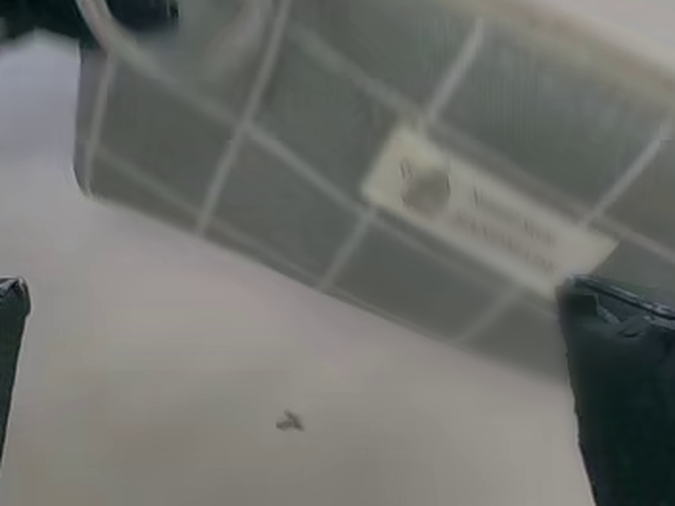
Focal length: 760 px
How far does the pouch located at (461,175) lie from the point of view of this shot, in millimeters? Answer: Roughly 230 mm.
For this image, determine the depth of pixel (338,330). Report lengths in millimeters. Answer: Depth: 275 mm.
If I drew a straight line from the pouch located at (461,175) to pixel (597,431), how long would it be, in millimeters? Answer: Close to 143 mm.
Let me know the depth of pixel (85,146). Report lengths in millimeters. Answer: The depth is 283 mm.
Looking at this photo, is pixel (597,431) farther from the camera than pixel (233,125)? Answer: No.
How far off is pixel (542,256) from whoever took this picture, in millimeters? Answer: 241 mm from the camera.
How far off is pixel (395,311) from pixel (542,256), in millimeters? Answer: Roughly 60 mm.
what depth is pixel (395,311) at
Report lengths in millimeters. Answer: Somewhere near 281 mm.
